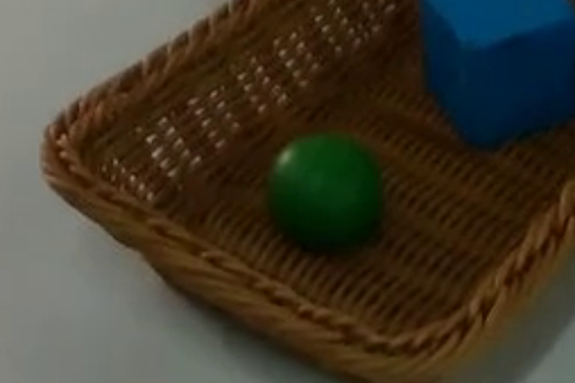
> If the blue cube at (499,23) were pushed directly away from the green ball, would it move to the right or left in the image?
right
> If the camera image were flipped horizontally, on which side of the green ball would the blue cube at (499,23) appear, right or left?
left
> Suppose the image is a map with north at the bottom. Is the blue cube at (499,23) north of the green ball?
no
